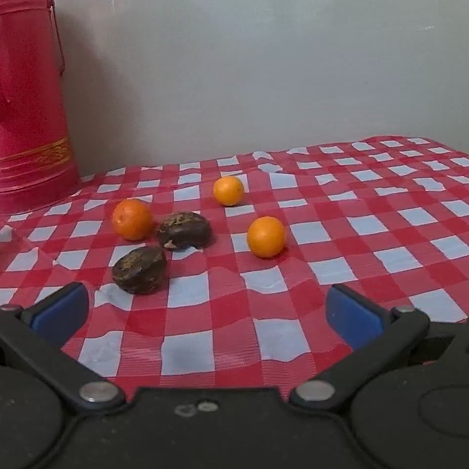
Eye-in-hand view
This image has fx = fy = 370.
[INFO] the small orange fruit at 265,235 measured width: 3.0 cm
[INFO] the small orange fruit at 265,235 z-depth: 27.6 cm
